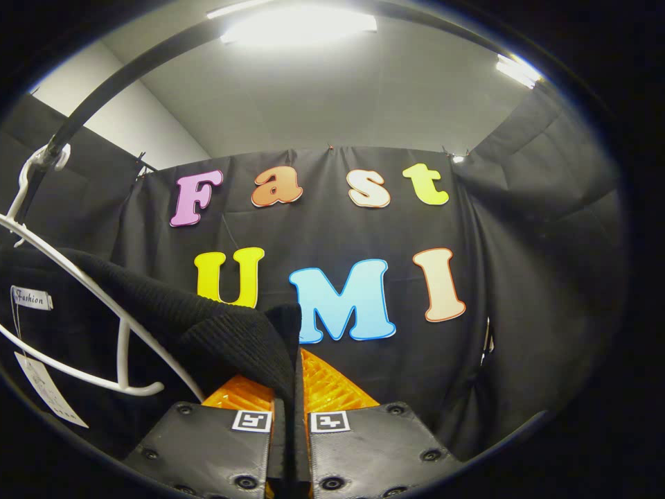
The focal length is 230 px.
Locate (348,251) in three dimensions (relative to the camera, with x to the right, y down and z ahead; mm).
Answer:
(56, 7, 787)

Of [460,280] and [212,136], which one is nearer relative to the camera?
[460,280]

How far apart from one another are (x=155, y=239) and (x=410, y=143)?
2.863m

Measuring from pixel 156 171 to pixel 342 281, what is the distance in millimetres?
1288

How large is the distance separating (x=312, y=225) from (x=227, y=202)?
41.3cm

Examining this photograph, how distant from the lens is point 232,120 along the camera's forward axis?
1.932m

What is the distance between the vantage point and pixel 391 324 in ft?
2.202

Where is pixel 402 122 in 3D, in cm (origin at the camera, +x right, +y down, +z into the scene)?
(88.8, -163.6, 208.5)

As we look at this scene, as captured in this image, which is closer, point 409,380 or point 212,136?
point 409,380

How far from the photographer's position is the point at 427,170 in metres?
0.975

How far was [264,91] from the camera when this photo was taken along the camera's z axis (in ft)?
5.297

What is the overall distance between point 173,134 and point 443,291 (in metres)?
2.971

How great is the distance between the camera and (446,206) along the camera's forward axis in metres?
0.878

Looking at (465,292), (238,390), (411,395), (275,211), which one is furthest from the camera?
(275,211)

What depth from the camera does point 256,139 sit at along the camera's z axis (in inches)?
91.21

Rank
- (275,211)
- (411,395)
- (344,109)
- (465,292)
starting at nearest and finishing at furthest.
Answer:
(411,395) < (465,292) < (275,211) < (344,109)

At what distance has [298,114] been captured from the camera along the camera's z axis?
6.558 feet

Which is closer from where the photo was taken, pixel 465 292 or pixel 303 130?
pixel 465 292

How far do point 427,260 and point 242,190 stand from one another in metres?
0.844

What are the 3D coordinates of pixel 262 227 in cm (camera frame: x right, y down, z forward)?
(-27.2, -9.9, 83.7)

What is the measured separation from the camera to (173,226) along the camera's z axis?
0.822 m

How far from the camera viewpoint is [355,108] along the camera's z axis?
1928 mm

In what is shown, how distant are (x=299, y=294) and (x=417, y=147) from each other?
2.719 meters
